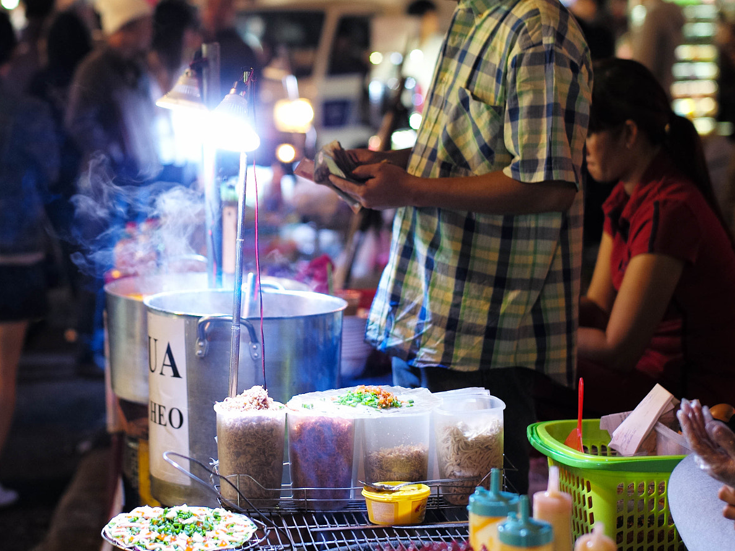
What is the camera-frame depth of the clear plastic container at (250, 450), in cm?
266.2
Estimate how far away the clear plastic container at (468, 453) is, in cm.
268.8
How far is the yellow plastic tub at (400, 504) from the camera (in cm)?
255.3
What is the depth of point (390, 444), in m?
2.709
